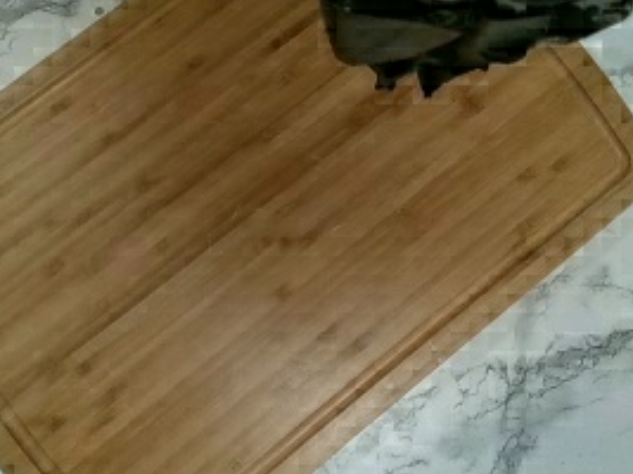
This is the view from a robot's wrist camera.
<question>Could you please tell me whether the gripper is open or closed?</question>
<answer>I can't tell whether the gripper is open or closed, because its fingers are not clearly visible in this photo.</answer>
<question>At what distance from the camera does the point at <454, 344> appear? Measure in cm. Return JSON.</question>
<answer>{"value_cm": 43.1}</answer>
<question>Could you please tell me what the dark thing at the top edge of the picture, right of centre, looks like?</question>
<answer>It is a black, jagged-edged shape that may be part of the gripper, though it is not clear exactly what it is.</answer>
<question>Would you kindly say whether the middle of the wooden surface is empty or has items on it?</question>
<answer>It is empty.</answer>
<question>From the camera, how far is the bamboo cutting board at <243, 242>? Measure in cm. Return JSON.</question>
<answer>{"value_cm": 43.1}</answer>
